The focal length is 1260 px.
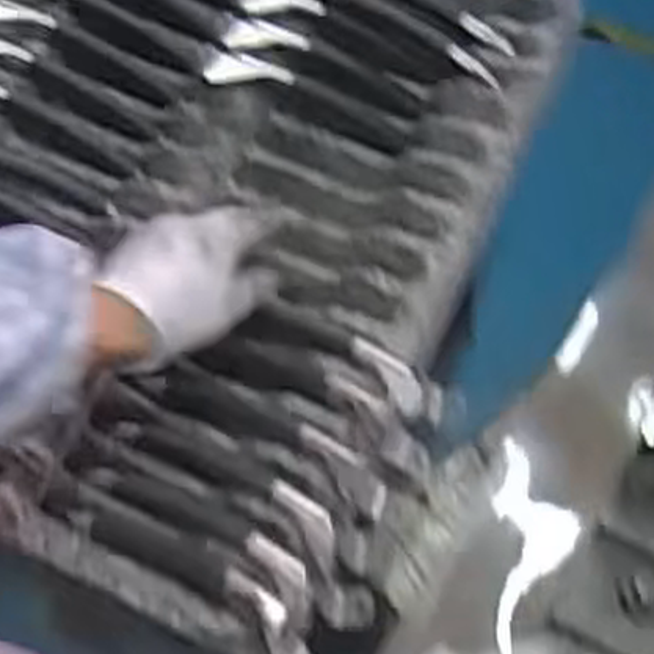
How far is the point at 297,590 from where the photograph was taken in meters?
0.726

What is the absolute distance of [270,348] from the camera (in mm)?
837

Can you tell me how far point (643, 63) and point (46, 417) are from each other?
1.074 metres

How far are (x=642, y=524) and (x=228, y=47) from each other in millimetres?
511

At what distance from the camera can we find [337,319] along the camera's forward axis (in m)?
0.824

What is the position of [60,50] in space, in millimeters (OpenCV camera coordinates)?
(-200, -207, 923)

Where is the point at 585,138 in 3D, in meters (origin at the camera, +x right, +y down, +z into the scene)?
(0.334, -0.244, 1.635)

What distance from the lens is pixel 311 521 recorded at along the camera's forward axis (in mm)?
757

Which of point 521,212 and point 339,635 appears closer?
point 339,635

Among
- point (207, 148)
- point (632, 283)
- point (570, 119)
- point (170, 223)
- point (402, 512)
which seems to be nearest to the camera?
point (632, 283)

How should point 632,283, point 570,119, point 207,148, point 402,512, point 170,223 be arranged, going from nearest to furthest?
1. point 632,283
2. point 170,223
3. point 402,512
4. point 207,148
5. point 570,119

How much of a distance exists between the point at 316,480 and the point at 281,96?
295 millimetres

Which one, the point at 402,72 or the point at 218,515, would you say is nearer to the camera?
the point at 218,515

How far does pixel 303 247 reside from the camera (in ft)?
2.978

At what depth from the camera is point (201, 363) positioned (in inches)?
33.03

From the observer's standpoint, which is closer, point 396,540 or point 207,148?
point 396,540

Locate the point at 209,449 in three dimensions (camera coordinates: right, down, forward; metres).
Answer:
(-0.076, 0.078, 0.811)

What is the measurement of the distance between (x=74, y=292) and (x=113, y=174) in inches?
13.03

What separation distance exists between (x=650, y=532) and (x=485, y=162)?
0.430 m

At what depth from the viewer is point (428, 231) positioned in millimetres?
866

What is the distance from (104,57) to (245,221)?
302 millimetres

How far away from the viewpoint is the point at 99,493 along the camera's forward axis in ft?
2.654

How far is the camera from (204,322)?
63.8cm
